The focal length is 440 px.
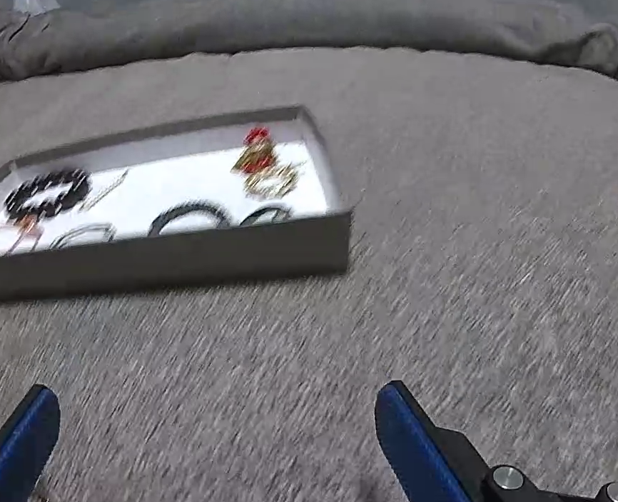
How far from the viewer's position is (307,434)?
0.15 meters

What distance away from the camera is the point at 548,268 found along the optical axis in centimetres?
22.8

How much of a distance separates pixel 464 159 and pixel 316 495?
0.30 metres

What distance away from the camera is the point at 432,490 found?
79 millimetres

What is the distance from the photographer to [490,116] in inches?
17.47

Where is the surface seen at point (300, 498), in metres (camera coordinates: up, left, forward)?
(-0.082, 0.000, 0.131)

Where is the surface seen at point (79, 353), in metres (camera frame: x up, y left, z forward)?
(-0.049, 0.108, 0.184)

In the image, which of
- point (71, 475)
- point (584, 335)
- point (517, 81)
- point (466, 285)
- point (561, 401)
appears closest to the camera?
point (71, 475)

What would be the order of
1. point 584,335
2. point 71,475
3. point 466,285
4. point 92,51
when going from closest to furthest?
point 71,475 < point 584,335 < point 466,285 < point 92,51

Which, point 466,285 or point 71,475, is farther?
point 466,285

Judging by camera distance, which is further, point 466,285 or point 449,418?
point 466,285

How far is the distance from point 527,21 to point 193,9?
2.128 ft

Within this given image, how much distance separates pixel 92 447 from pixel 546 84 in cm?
71.1

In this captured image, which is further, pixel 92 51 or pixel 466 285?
pixel 92 51

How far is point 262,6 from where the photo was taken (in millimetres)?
733

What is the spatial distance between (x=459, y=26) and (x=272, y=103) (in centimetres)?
44.8

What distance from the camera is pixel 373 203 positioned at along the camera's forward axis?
0.30 metres

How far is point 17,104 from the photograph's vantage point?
648 mm

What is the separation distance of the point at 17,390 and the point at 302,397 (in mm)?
130

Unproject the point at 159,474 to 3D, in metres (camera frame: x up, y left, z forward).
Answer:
(-0.080, 0.050, 0.135)

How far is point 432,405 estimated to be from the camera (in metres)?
0.16

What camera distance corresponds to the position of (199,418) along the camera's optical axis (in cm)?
15.6

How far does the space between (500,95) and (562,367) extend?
444 millimetres
